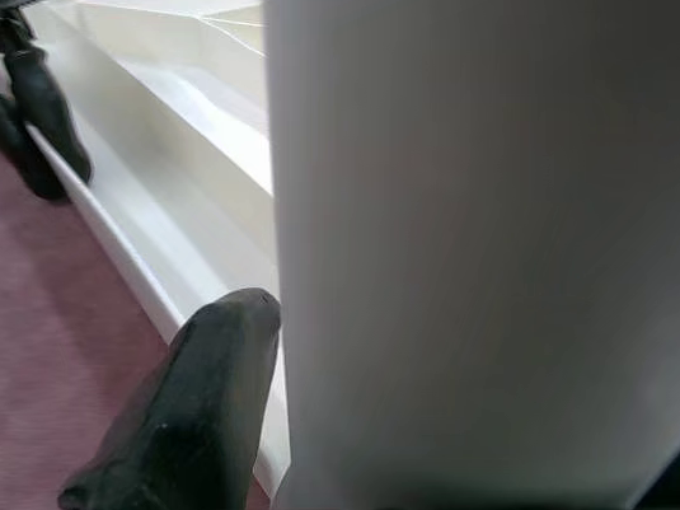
**Question:** How far is point 289,108 located from point 451,496?
(A) 6 cm
(B) 4 cm
**Answer:** A

**Question:** Does point 289,108 fall at a range of less than 5.4 cm from the camera?
(A) Yes
(B) No
**Answer:** B

**Question:** In this image, which is closer: point 24,59 or point 519,305?
(A) point 24,59
(B) point 519,305
**Answer:** B

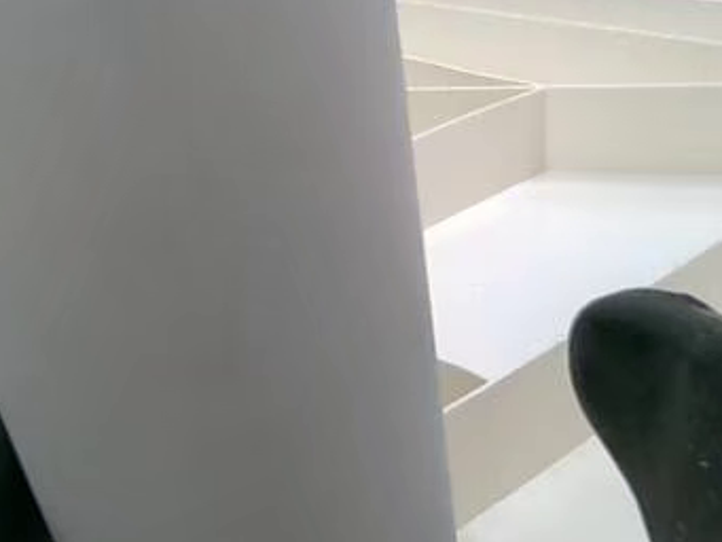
**Question:** How far is point 138,496 located from point 60,231 (centimeters)? Round it.
**Answer:** 2 cm

**Question:** Does point 138,496 fall at a range of less than 2.8 cm from the camera?
(A) No
(B) Yes
**Answer:** A

**Question:** In this image, which is closer: point 625,157 or point 655,394?
(A) point 625,157
(B) point 655,394
**Answer:** B

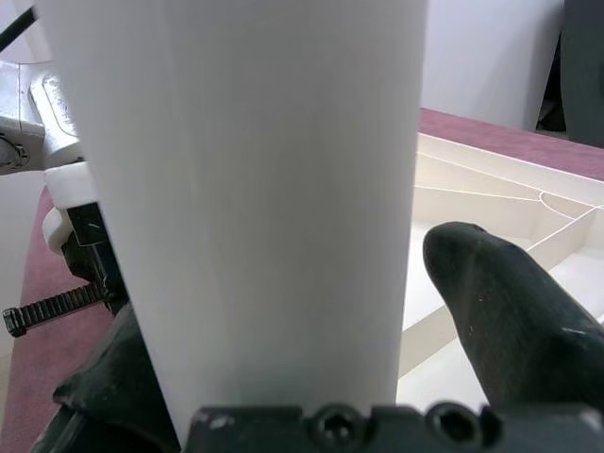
**Question:** How far is point 155,170 located from point 403,228?
(A) 2 cm
(B) 9 cm
(C) 1 cm
(D) 4 cm
**Answer:** D

**Question:** Does point 373,249 fall at a range of less than 3.5 cm from the camera?
(A) Yes
(B) No
**Answer:** B

